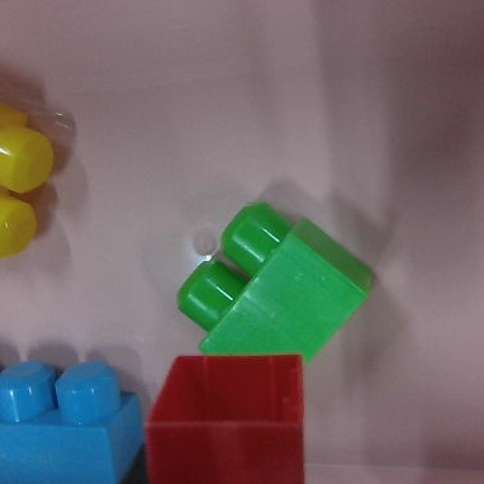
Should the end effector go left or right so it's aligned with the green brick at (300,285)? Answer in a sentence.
From the hand's current position, the green brick at (300,285) is to the left.
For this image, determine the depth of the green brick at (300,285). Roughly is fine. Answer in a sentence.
As far as I can tell, the green brick at (300,285) is 22 centimeters from the camera.
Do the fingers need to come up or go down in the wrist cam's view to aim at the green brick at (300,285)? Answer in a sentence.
Pointing the TCP at the green brick at (300,285) means moving it in the image up.
